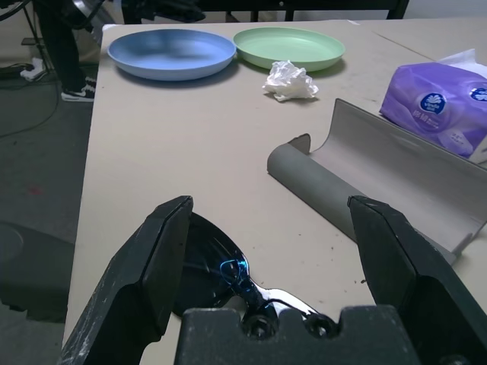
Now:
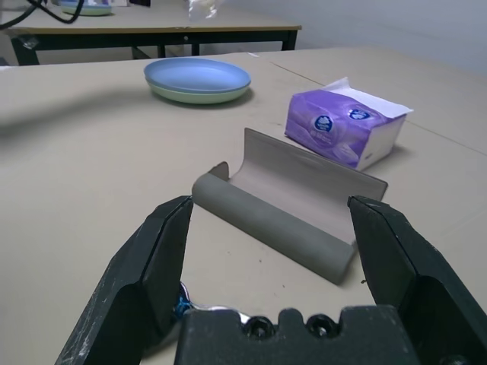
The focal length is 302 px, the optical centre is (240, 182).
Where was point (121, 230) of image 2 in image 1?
[192, 191]
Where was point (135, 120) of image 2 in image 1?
[219, 83]
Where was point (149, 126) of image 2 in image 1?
[232, 91]
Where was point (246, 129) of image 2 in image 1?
[337, 100]
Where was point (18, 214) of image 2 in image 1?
[104, 162]
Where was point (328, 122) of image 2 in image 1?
[439, 101]
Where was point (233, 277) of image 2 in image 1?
[301, 260]
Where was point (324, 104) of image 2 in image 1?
[438, 80]
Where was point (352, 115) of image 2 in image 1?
[475, 96]
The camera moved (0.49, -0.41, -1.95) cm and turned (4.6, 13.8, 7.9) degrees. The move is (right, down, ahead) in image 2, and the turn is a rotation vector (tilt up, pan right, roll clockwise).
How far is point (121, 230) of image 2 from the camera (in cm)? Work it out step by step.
In image 1: (192, 191)
Lens distortion: small
Corrected for the turn = (192, 191) rotated by (-4.6, -13.8, -7.9) degrees = (116, 229)
Shift in x = 116 − 121 = -5 px, too small to triangulate
Estimated depth ≈ 25.5 cm
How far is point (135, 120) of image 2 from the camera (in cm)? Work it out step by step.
In image 1: (219, 83)
Lens distortion: small
Corrected for the turn = (219, 83) rotated by (-4.6, -13.8, -7.9) degrees = (132, 114)
Shift in y = 114 − 120 = -6 px, too small to triangulate
Estimated depth ≈ 43.2 cm
